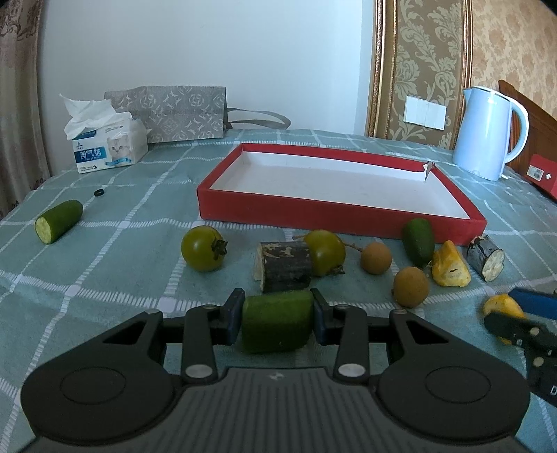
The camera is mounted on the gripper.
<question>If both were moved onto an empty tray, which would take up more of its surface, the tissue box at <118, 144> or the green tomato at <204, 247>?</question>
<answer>the tissue box</answer>
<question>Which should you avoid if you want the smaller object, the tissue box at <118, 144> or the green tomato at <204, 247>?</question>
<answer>the tissue box</answer>
